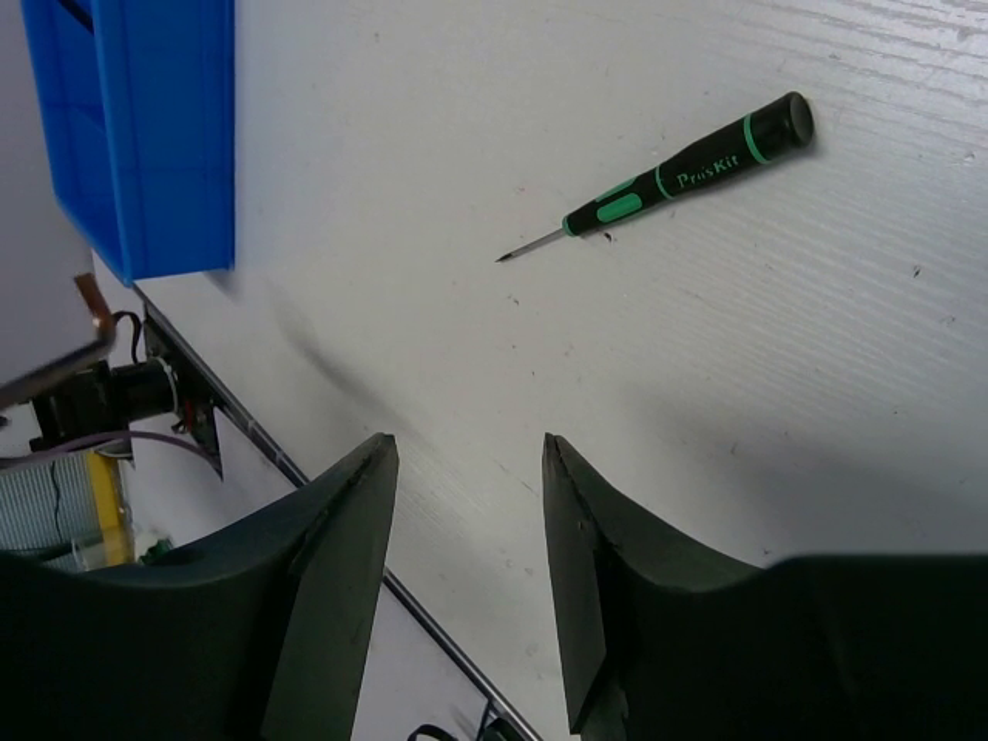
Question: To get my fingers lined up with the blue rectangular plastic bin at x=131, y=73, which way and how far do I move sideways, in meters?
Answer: Around 0.233 meters left.

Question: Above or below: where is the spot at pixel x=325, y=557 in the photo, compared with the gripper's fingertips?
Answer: In the photo, the spot at pixel x=325, y=557 is below the gripper's fingertips.

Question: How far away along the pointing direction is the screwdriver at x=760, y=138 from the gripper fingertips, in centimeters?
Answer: Estimated 9.2 centimeters.

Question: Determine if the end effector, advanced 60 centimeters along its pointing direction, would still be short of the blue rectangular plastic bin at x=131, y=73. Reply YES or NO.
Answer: NO

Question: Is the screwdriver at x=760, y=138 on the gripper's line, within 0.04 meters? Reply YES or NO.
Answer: NO

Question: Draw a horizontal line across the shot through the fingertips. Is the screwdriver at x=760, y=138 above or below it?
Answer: The screwdriver at x=760, y=138 appears above the fingertips in the shot.

